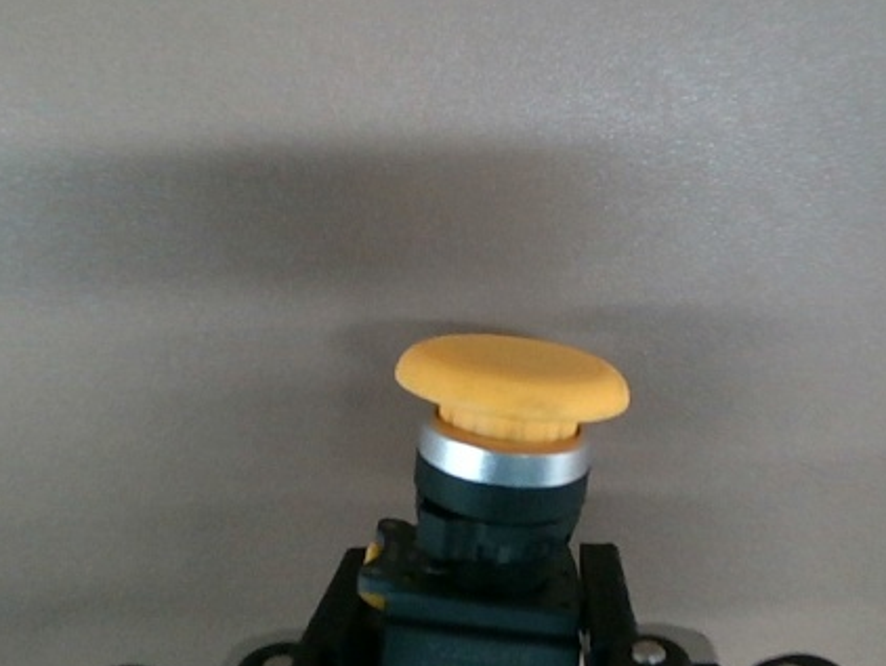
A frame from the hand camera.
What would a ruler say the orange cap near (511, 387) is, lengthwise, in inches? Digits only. 1.6
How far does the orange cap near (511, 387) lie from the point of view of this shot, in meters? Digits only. 0.135
